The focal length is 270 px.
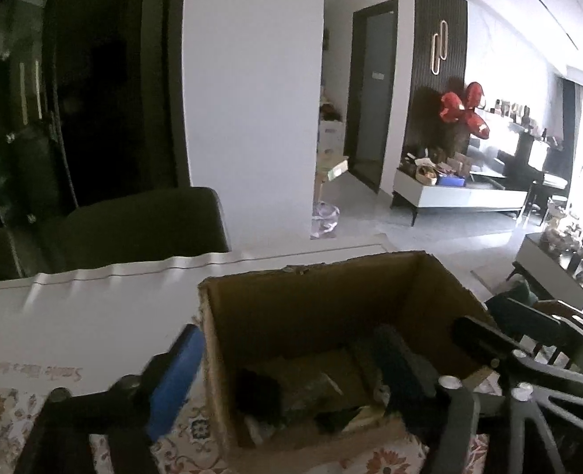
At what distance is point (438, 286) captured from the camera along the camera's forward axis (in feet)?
0.831

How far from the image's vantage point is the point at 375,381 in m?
0.275

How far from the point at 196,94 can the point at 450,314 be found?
45.13 inches

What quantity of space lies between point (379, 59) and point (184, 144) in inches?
95.65

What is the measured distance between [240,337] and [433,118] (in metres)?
2.568

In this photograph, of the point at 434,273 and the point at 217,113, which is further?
the point at 217,113

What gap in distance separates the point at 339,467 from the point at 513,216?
12.369 ft

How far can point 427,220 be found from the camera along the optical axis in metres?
2.310

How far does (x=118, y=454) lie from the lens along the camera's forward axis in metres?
0.043

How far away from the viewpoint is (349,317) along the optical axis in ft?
0.950

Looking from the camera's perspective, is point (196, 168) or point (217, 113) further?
point (196, 168)

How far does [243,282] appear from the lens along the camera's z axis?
0.226 m

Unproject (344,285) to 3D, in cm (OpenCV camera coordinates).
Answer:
(5.2, 4.6, 25.8)

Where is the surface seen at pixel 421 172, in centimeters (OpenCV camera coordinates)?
(105.0, -54.1, 199.5)

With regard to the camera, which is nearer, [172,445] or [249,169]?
[172,445]

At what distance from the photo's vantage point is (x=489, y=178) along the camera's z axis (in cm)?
241.6

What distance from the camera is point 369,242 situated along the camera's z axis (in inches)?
22.49

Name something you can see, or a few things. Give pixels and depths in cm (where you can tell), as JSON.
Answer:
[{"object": "open cardboard box", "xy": [381, 293], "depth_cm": 28.2}, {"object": "white sheet", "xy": [71, 319], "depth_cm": 33.6}, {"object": "clear plastic wrapper", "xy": [311, 393]}]
